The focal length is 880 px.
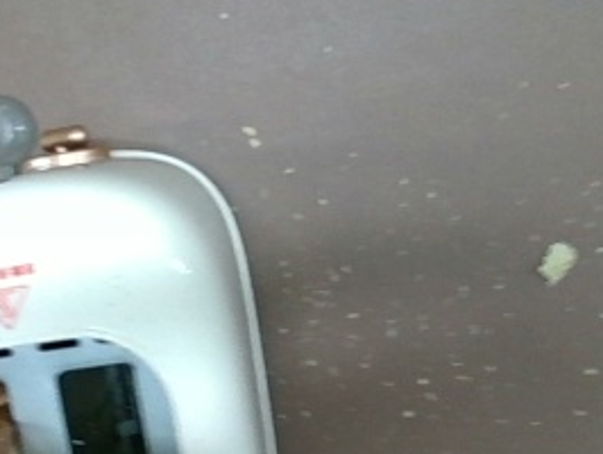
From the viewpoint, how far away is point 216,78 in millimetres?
417

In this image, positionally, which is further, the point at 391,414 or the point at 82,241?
the point at 391,414

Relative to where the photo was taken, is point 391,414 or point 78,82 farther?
point 391,414

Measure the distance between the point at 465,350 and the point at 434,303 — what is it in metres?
0.028

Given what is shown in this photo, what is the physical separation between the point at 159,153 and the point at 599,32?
8.20 inches

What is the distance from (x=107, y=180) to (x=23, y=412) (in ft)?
0.259

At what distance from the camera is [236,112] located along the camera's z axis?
41.9cm

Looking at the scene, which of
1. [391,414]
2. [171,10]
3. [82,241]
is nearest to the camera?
[82,241]

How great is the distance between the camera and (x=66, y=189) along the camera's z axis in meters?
0.268

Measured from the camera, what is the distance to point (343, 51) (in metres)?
0.420

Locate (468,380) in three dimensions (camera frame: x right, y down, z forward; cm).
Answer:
(7.9, 7.5, 44.0)

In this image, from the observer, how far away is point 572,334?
441mm

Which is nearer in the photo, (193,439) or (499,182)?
(193,439)

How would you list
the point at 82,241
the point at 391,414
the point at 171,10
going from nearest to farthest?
the point at 82,241
the point at 171,10
the point at 391,414

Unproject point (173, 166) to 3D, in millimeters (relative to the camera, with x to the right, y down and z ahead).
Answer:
(-59, -27, 396)

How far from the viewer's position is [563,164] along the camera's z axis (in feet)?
1.419

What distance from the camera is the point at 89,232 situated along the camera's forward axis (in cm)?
26.2

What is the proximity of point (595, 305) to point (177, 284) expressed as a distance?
24.6cm

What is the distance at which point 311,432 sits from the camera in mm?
438

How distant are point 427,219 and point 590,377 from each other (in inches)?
4.36

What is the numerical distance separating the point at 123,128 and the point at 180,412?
0.187m

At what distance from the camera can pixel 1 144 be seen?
0.274 meters

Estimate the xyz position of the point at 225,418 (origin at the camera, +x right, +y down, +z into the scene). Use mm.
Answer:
(-24, 60, 274)
